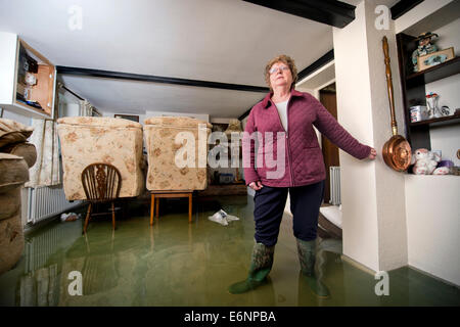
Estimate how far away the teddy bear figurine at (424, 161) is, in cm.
116.4
